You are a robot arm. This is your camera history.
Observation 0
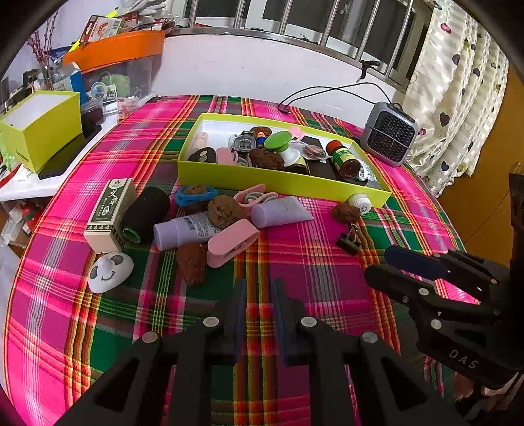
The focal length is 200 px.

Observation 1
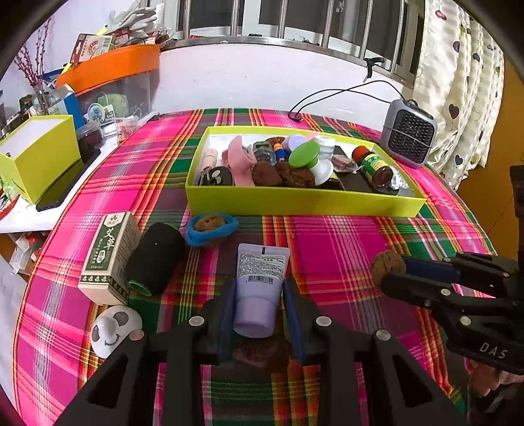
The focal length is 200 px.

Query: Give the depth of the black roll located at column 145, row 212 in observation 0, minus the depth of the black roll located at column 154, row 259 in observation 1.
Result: 0.030 meters
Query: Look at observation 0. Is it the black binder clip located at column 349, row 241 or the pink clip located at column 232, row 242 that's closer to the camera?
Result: the pink clip
